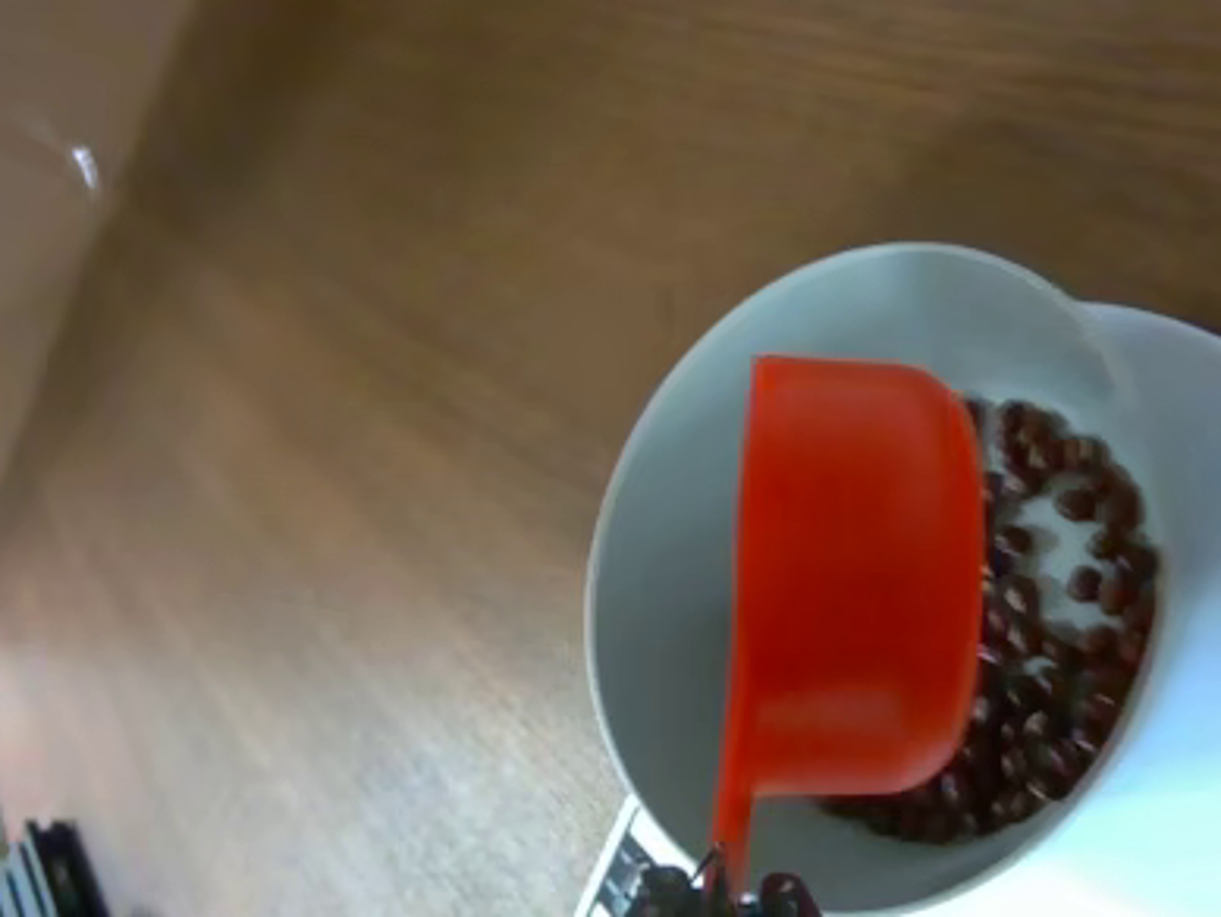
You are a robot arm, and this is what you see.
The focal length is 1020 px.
In photo terms, if a rope tied to the white bowl near column 933, row 306 is pulled rightwards, does the white bowl near column 933, row 306 move away from the centre or toward the centre? Return JSON.
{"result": "away from the centre"}

If you stood where the camera is, facing the same way, which way, left or right, would you turn your head to look straight at the white bowl near column 933, row 306? Return JSON.
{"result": "right"}

Tapping the scoop near column 858, row 507 on its left edge sends it which way, toward the centre or away from the centre of the image? Return JSON.
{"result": "away from the centre"}

